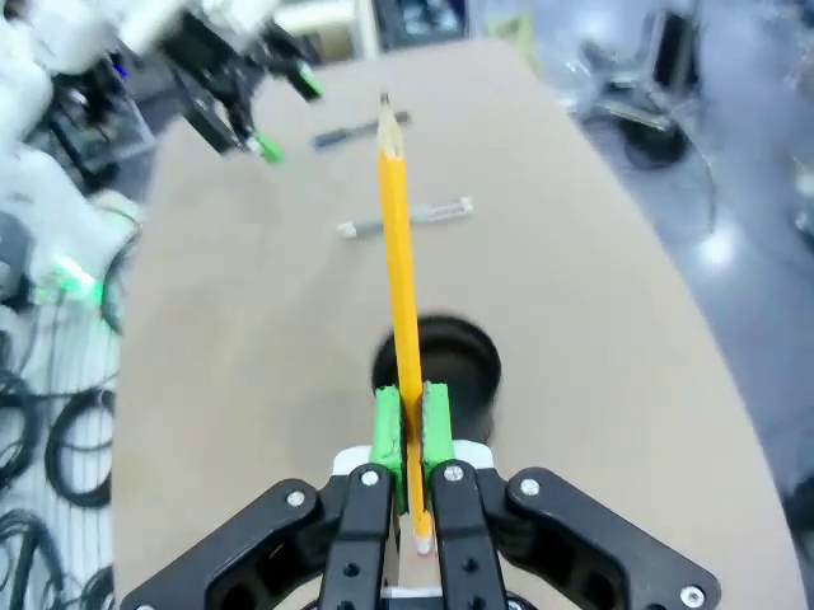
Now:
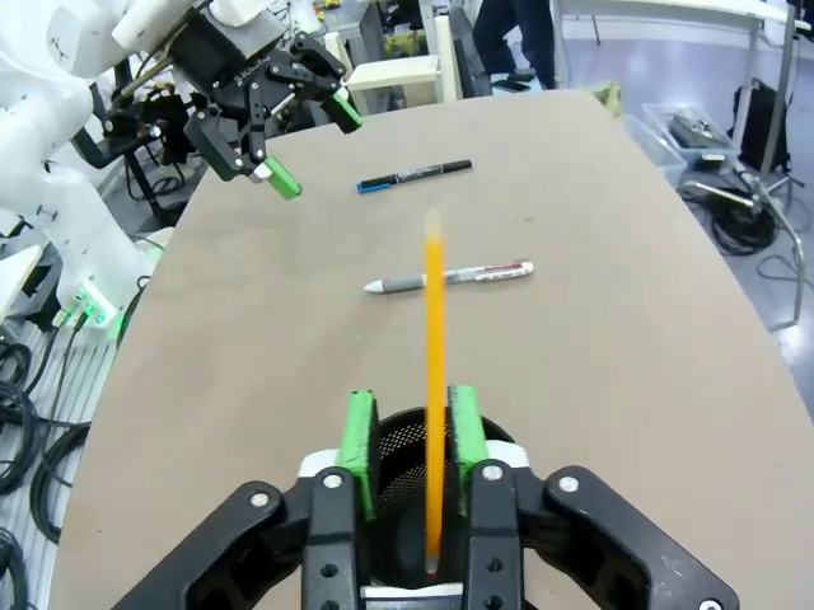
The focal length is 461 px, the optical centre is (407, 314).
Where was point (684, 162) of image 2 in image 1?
[594, 83]
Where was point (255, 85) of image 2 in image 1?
[239, 72]
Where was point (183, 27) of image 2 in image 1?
[181, 31]
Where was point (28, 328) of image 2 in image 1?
[3, 312]
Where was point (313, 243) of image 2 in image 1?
[284, 197]
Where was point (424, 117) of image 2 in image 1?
[361, 75]
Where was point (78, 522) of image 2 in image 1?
[128, 468]
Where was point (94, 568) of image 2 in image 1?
[154, 501]
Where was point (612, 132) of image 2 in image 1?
[527, 82]
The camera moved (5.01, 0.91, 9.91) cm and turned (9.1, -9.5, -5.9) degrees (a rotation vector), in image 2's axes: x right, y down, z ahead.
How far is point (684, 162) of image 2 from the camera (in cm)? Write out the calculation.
Same point in image 1: (594, 83)
Lens distortion: too large to triangulate
Depth by eye ~ 160.4 cm
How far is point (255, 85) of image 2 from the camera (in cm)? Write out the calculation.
Same point in image 1: (239, 72)
Lens distortion: too large to triangulate
Depth by eye ~ 31.4 cm
